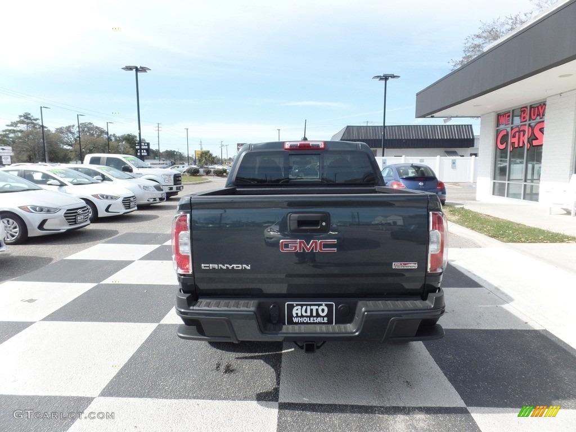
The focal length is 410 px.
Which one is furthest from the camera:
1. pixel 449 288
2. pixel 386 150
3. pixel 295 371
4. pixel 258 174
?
pixel 386 150

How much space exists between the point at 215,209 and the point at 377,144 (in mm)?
41034

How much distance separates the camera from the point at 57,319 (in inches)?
173

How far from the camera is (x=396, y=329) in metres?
2.72

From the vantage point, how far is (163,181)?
1658 centimetres

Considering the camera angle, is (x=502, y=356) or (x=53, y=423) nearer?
(x=53, y=423)

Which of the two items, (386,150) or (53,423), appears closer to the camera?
(53,423)

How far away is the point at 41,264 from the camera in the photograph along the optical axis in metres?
6.69

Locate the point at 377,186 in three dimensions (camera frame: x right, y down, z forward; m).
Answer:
(0.97, -0.32, 4.43)

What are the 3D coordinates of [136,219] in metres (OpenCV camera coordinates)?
(-4.33, 0.10, 11.57)

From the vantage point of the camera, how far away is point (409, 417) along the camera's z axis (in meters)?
2.77

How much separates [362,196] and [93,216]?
9906 millimetres

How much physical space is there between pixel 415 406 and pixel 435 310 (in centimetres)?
74

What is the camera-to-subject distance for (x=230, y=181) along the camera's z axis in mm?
4562

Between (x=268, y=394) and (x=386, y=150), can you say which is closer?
(x=268, y=394)

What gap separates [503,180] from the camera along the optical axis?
15.8 metres

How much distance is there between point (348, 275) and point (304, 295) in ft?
1.11

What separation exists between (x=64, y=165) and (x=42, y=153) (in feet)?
224

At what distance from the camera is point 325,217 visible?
2719mm

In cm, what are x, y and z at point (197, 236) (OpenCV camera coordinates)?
(-62, 14, 277)

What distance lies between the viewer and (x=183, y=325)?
9.69ft

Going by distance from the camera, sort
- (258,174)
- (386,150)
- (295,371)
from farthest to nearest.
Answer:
1. (386,150)
2. (258,174)
3. (295,371)

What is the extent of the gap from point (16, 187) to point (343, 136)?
37.6 meters
